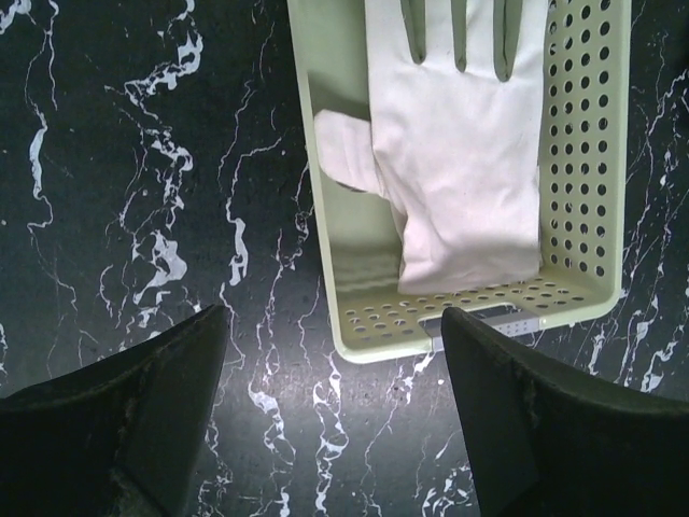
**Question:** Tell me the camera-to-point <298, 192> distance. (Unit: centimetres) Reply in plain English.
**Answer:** Point <298, 192> is at a depth of 32.7 cm.

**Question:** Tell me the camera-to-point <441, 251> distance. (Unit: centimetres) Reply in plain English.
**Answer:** Point <441, 251> is at a depth of 32.2 cm.

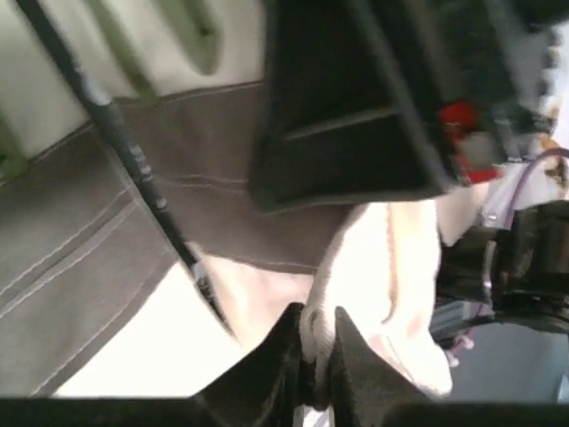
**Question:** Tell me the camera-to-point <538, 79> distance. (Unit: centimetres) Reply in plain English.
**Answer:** Point <538, 79> is at a depth of 10.8 cm.

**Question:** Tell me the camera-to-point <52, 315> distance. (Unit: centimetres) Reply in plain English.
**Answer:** Point <52, 315> is at a depth of 21.6 cm.

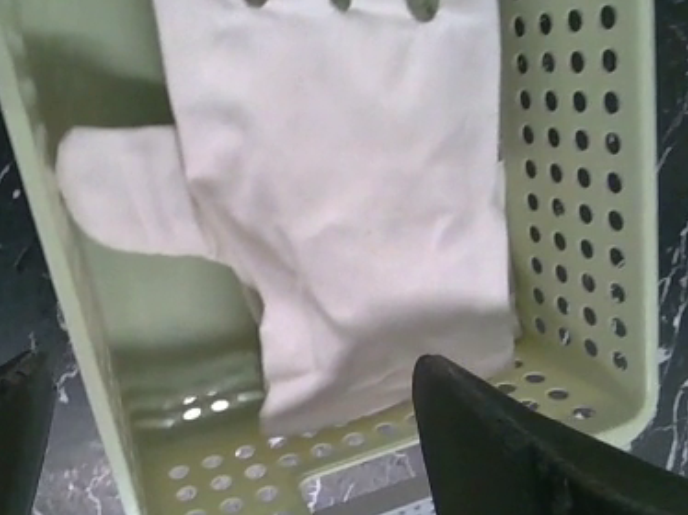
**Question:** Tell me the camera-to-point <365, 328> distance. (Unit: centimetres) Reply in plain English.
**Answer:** Point <365, 328> is at a depth of 31.5 cm.

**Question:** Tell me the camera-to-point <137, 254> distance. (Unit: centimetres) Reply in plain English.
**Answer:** Point <137, 254> is at a depth of 28.5 cm.

